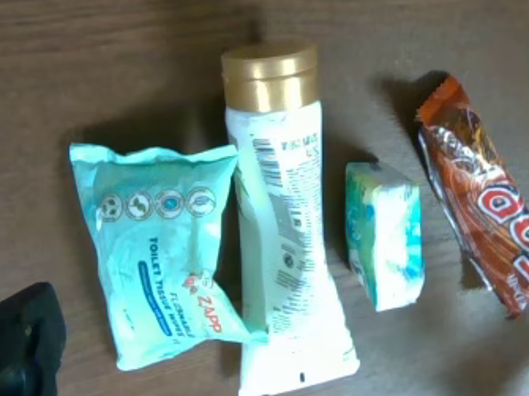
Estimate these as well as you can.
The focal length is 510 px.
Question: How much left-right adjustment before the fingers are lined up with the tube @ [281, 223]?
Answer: 18 mm to the left

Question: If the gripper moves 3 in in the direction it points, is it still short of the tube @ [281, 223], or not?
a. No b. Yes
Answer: b

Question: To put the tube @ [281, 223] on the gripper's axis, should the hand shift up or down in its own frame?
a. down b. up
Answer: a

